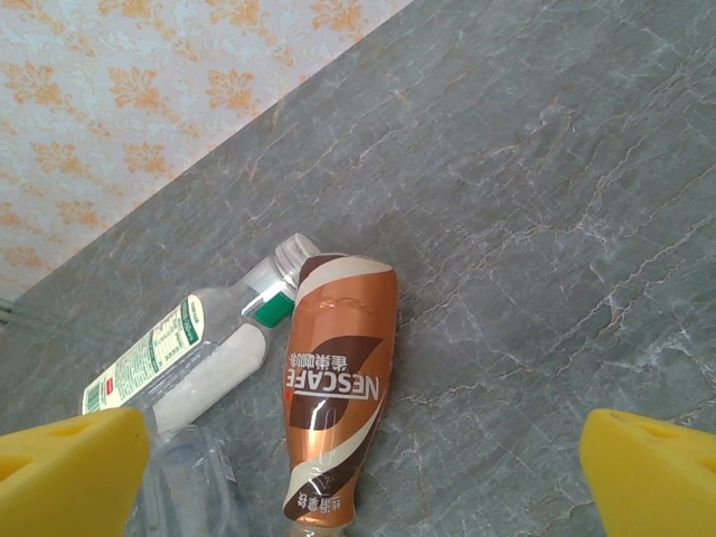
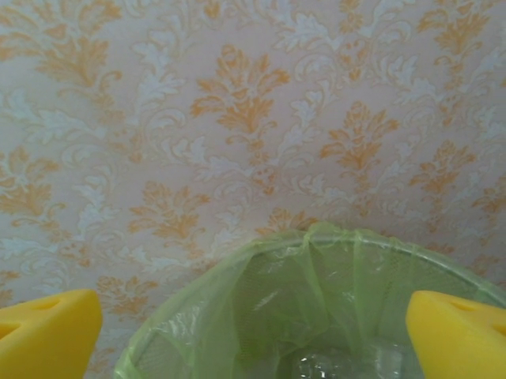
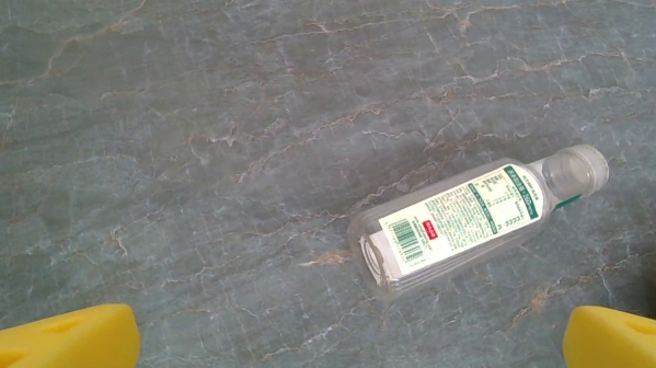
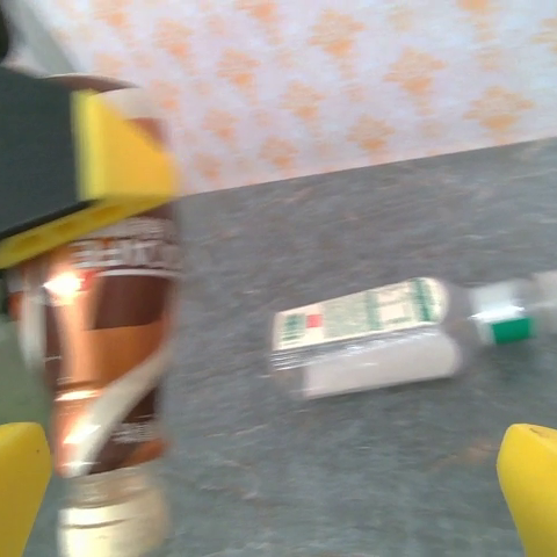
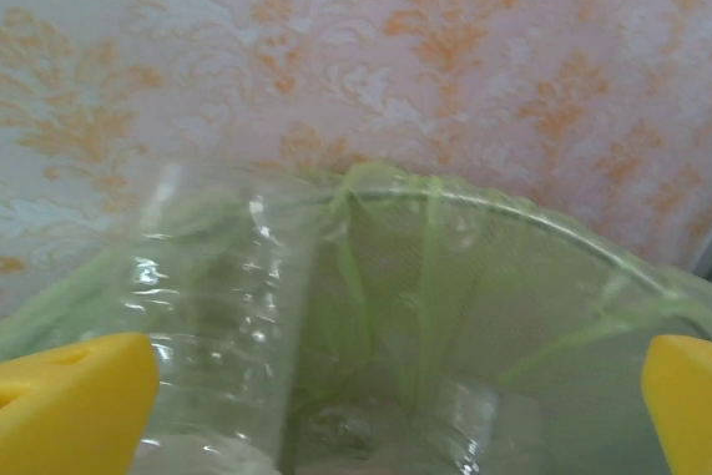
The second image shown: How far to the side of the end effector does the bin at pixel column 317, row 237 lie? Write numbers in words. right: five centimetres
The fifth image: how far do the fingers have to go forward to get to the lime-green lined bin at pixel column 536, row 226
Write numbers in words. ten centimetres
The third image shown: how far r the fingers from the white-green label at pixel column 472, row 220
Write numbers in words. twenty centimetres
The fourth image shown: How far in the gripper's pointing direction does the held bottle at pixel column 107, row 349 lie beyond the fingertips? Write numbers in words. five centimetres
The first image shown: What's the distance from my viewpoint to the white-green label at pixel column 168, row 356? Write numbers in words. twenty-eight centimetres
